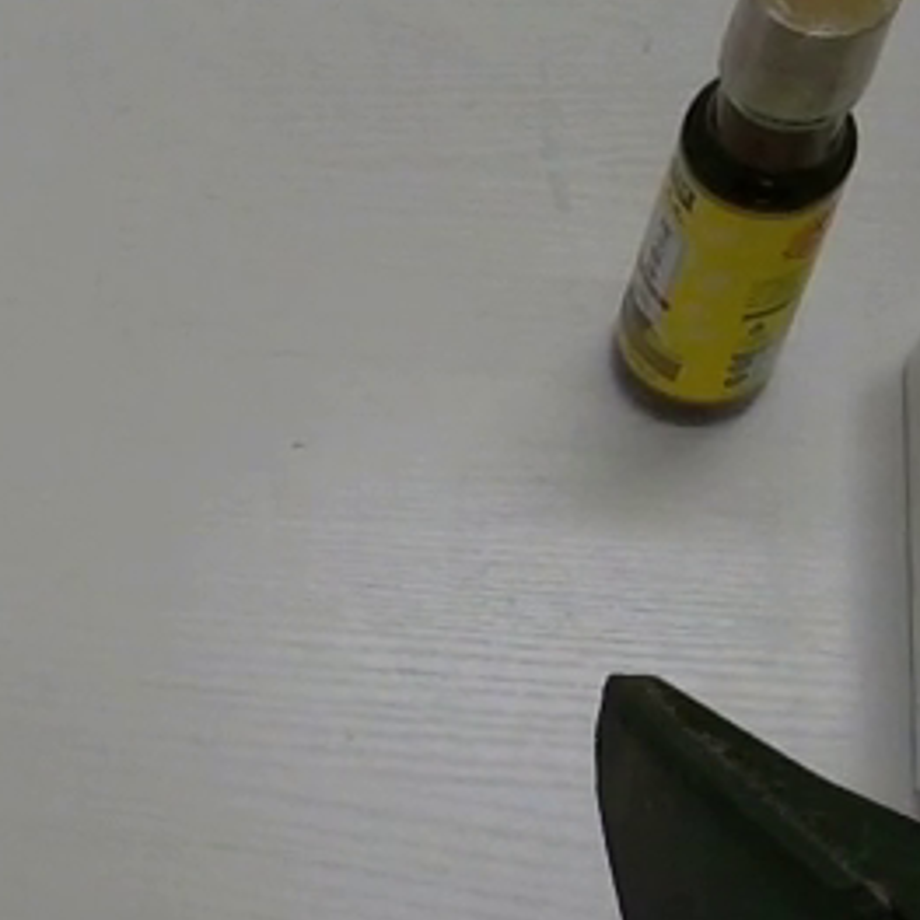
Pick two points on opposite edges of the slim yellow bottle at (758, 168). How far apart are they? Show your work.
Physical size ≈ 3.5 cm
Endpoints: (680, 139), (837, 198)
Apparent size = √((837 - 680)² + (198 - 139)²) = 168 px
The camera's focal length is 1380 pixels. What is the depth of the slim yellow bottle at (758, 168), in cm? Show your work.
Depth = focal length × physical size / apparent size = 1380 × 3.5 / 168 = 28.8 cm
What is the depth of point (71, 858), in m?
0.36
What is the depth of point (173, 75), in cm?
44.4
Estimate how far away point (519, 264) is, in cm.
40.6
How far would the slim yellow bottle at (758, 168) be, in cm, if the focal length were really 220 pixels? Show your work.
Depth = focal length × physical size / apparent size = 220 × 3.5 / 168 = 4.6 cm
